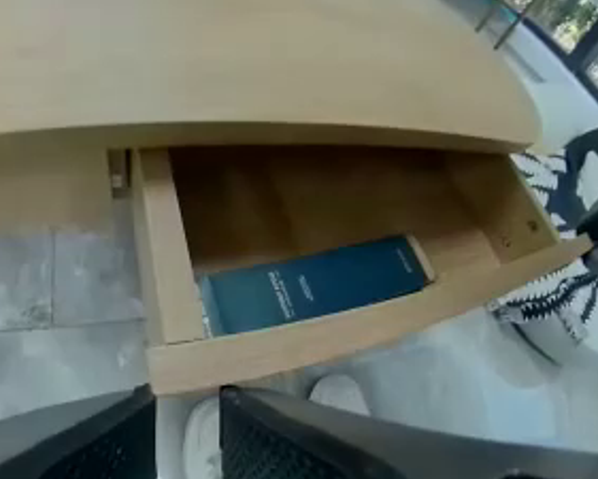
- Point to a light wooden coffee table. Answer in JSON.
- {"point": [86, 47]}
